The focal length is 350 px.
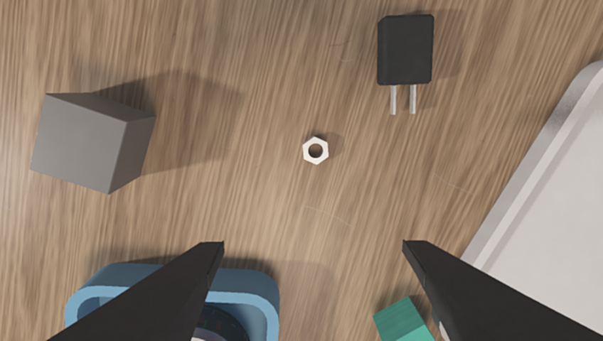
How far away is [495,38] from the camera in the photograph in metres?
0.23

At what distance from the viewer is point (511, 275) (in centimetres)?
26.2

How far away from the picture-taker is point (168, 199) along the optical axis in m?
0.24

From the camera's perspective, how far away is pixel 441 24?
223mm

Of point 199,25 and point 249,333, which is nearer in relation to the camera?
point 199,25

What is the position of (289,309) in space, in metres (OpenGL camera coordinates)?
(-0.009, -0.106, -0.265)

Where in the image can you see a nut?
(321, 155)

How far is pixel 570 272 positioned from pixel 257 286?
234 mm

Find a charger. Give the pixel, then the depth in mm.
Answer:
(404, 53), 209 mm

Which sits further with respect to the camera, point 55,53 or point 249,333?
point 249,333

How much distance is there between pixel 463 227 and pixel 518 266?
53mm

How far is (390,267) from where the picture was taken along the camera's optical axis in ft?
0.85

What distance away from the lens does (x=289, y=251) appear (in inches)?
10.02

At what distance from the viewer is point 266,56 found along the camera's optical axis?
0.733ft

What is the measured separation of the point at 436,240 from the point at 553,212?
0.280ft

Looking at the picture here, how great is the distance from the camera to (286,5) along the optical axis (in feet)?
0.71

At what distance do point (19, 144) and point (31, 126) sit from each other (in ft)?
0.05

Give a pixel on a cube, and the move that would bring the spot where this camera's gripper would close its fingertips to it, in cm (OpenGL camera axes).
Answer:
(91, 141), offset (-11.8, 4.4, -5.7)

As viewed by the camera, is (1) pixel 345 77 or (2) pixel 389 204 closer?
(1) pixel 345 77

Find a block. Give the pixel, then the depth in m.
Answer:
[402, 323], 0.246 m

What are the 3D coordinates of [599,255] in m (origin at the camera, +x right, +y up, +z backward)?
(0.222, -0.063, -0.261)
